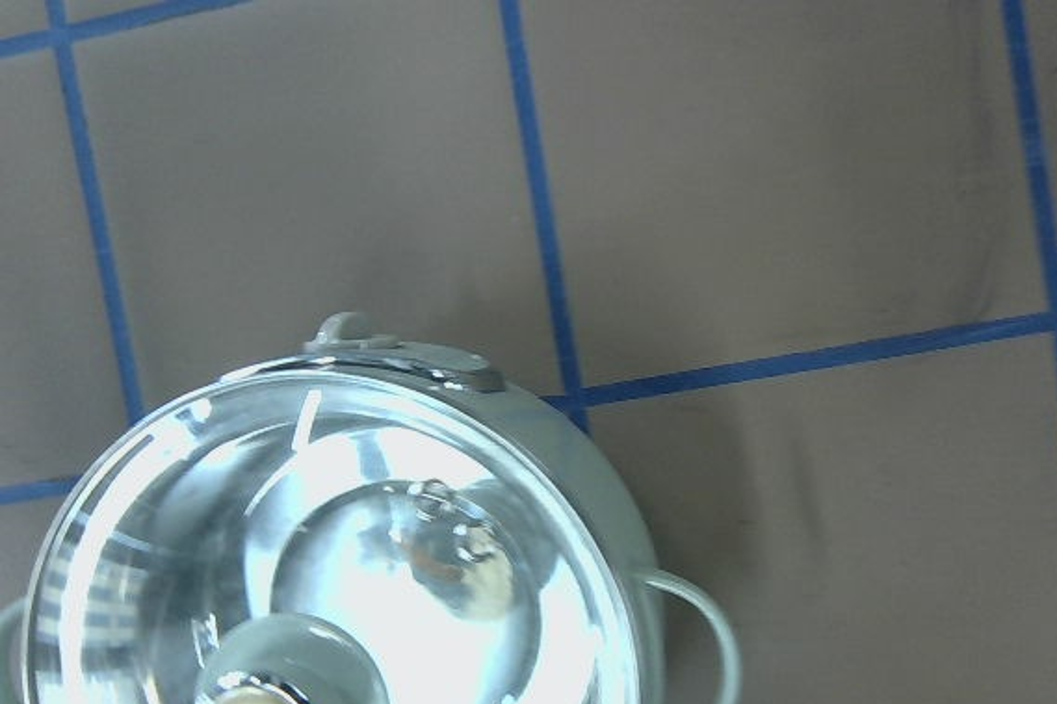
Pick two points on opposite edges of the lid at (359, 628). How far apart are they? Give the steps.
Actual size ≈ 23.5 cm
Edge pixels: (30, 628), (628, 628)
Size in the image = 628 - 30 = 598 px
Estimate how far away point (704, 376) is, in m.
0.44
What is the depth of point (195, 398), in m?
0.33
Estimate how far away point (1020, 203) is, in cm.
42.0
